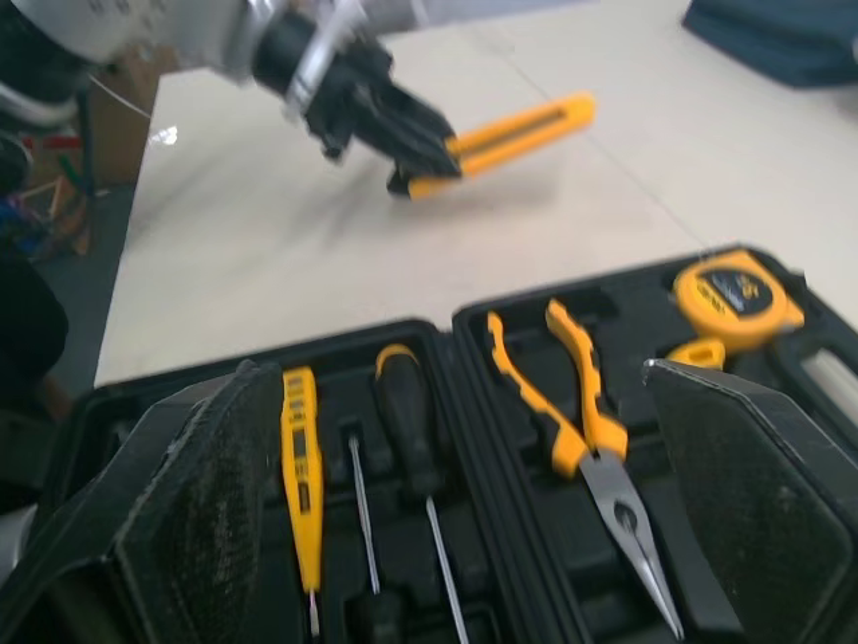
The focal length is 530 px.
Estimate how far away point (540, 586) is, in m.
0.187
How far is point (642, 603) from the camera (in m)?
0.186
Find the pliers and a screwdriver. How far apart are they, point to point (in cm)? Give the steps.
Pliers: pixel (597, 452), depth ≈ 22.2 cm
Screwdriver: pixel (299, 443), depth ≈ 24.3 cm
Gap across the image ≈ 13.1 cm
Depth gap = 24.3 − 22.2 = 2.1 cm
Distance = √(gap across the image² + depth gap²) = √(13.1² + 2.1²) = 13.3 cm
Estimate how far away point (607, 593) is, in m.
0.188
